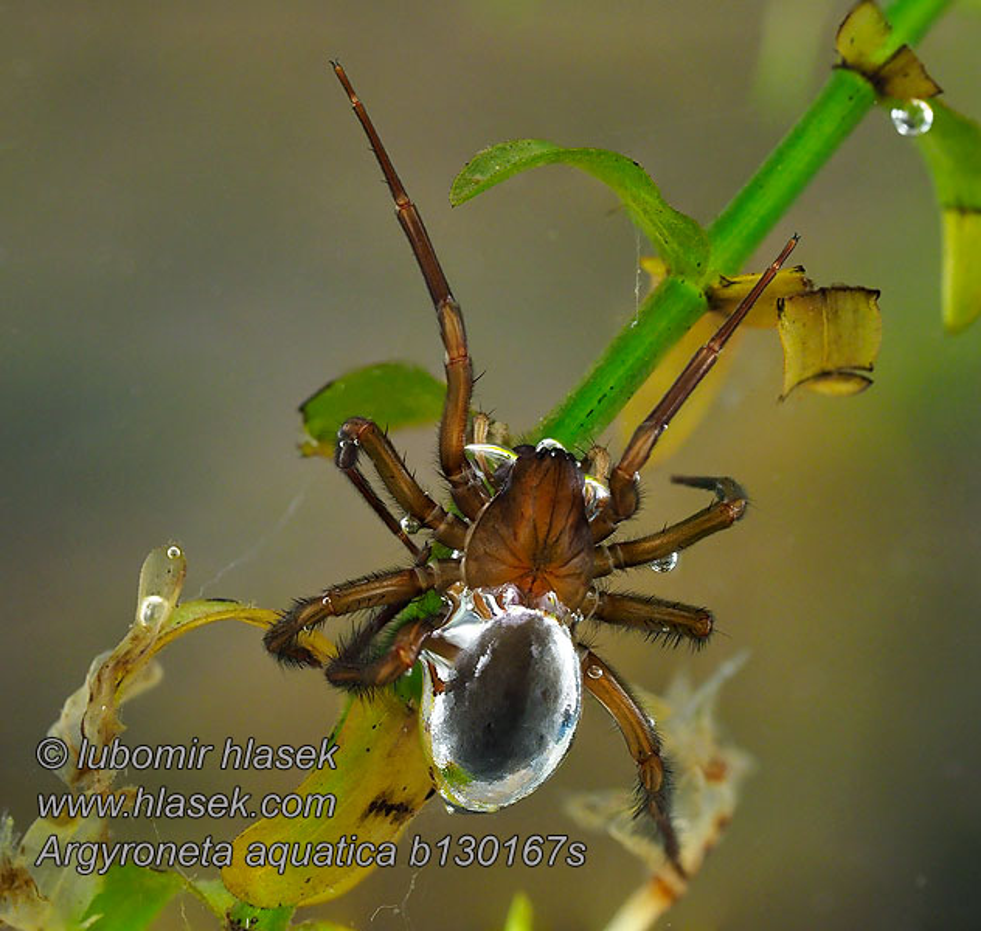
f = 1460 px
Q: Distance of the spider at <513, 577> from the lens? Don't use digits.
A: five centimetres
